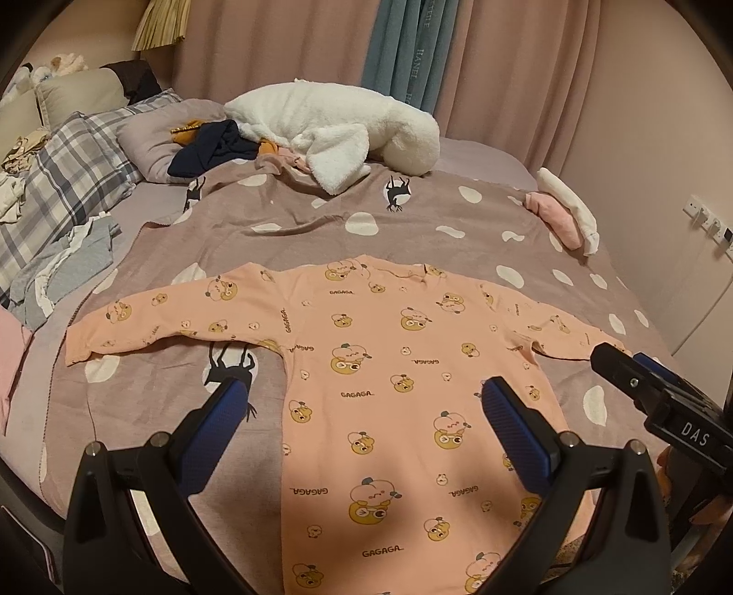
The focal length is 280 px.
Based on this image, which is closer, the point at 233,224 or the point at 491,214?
the point at 233,224

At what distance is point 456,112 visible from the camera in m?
1.131

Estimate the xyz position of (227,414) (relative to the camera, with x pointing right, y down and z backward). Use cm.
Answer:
(-5.3, 4.3, -9.0)

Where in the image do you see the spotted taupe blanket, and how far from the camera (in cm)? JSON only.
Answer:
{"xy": [321, 219], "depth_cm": 51.2}

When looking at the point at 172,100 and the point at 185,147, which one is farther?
the point at 172,100

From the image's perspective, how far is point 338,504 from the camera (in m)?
0.196

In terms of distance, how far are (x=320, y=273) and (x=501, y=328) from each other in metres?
0.291

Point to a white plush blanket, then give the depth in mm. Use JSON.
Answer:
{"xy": [330, 123], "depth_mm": 558}

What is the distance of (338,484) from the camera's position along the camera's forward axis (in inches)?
8.29

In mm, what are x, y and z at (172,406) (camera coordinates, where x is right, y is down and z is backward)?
(-203, 111, -227)

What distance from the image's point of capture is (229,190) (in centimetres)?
50.4

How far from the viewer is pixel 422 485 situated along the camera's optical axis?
0.217 meters

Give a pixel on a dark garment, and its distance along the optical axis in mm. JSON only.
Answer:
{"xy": [206, 146], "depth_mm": 555}

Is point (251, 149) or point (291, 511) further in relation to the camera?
point (251, 149)

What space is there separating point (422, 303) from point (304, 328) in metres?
0.175

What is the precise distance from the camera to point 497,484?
222mm

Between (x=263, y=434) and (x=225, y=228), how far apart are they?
1.256 ft

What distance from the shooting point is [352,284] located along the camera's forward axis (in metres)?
0.414

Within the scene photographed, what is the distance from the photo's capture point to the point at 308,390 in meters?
0.277

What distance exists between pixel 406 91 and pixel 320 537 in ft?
4.919
